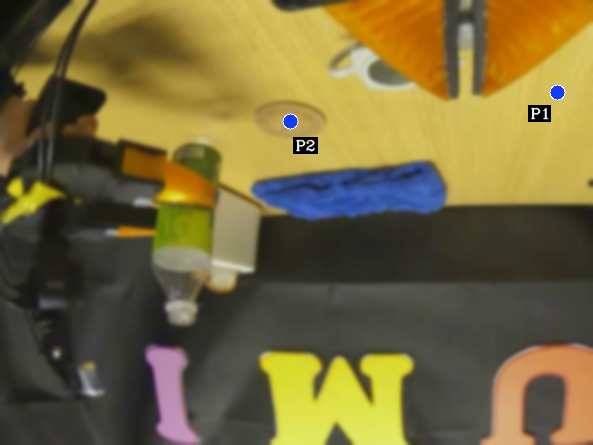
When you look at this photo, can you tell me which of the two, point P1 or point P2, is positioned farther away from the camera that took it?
Point P2.
